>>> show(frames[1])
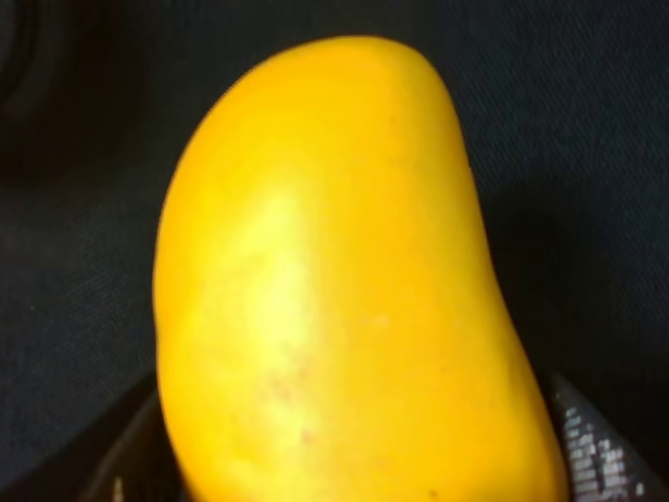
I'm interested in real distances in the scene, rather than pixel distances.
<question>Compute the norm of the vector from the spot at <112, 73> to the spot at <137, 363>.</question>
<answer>about 0.109 m</answer>
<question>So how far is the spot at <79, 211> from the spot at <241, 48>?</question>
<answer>about 0.086 m</answer>
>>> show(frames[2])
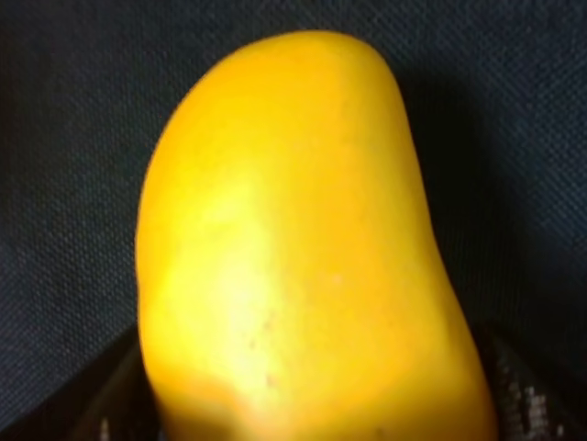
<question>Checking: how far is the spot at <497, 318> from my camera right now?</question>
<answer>about 0.168 m</answer>
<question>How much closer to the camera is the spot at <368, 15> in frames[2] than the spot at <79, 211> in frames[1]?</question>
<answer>0.086 m</answer>
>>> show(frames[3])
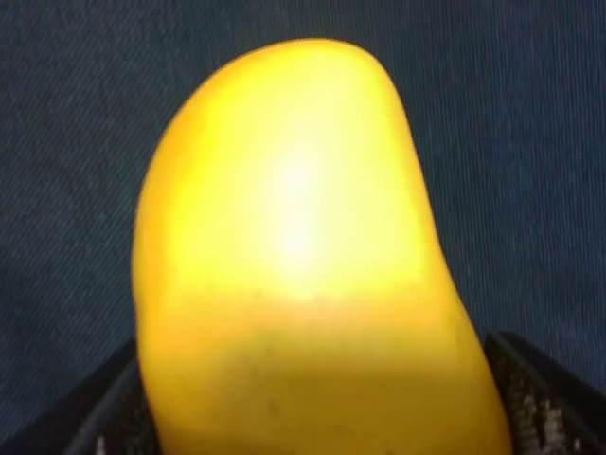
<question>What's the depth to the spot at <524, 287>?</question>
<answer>about 0.199 m</answer>
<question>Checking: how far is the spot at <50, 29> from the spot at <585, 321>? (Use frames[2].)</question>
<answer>about 0.178 m</answer>
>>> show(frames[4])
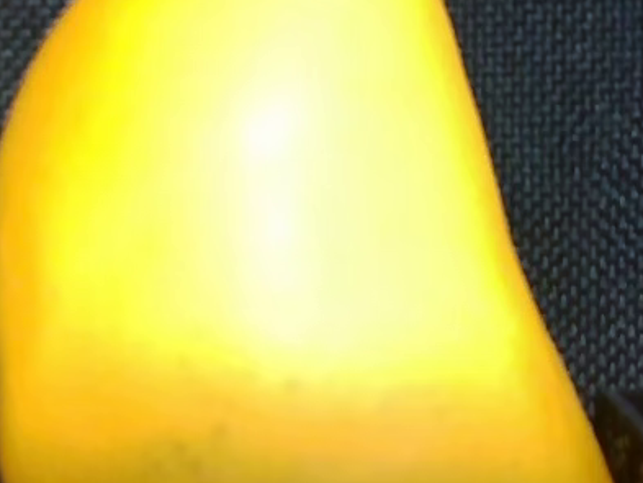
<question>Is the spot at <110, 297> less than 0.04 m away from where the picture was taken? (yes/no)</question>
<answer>no</answer>
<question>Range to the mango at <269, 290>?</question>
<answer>about 0.079 m</answer>
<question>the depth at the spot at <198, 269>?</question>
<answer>about 0.079 m</answer>
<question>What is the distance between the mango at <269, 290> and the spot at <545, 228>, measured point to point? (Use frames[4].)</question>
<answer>about 0.064 m</answer>
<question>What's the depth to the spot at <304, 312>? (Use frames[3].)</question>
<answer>about 0.079 m</answer>
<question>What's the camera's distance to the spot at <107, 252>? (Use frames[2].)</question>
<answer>about 0.174 m</answer>
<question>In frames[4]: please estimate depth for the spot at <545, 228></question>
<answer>about 0.132 m</answer>
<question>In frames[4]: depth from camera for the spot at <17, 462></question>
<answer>about 0.084 m</answer>
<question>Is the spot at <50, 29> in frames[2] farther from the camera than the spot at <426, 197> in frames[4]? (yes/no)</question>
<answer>yes</answer>
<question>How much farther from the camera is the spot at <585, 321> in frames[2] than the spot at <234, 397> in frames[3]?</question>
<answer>0.087 m</answer>
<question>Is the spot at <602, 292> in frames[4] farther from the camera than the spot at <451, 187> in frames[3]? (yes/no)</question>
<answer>no</answer>
